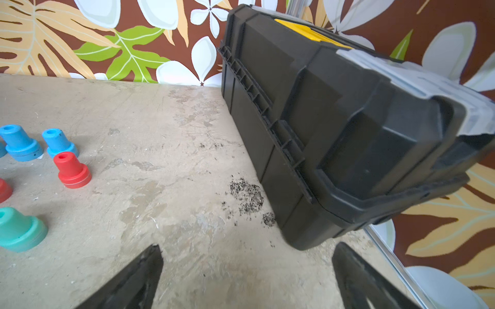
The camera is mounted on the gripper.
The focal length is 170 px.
Relative to the claw's center line in the wrist camera, how far up or down is the black toolbox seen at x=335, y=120? Use millimetres.
up by 52 millimeters
Going 58 millimeters along the direction the fingers point: short of the red stamp still? Yes or no?
yes
Compute the lateral displacement of the black toolbox from the center of the fingertips. Use millimetres.
right by 63 millimeters
How far should the end effector advance along its axis to be level with the black toolbox? Use millimetres.
62 millimeters
How far should the hand move laterally to line up with the red stamp? Use millimetres.
left by 199 millimeters
